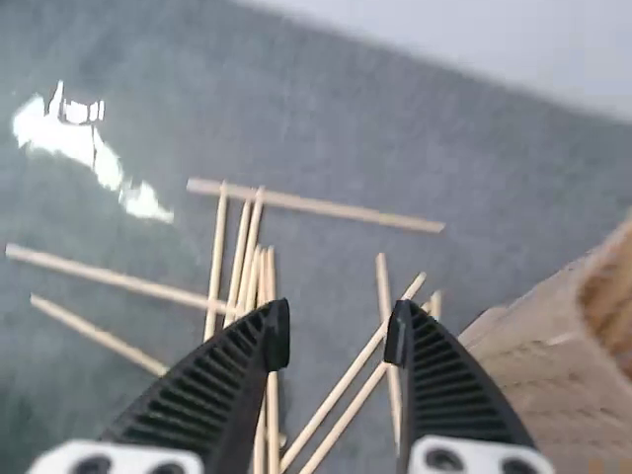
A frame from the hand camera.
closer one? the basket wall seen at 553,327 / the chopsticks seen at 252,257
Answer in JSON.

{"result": "basket wall"}

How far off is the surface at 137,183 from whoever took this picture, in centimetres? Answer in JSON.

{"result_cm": 34.5}

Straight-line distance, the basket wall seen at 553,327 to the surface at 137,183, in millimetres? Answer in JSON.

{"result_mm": 301}

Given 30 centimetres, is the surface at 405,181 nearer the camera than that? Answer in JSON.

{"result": false}

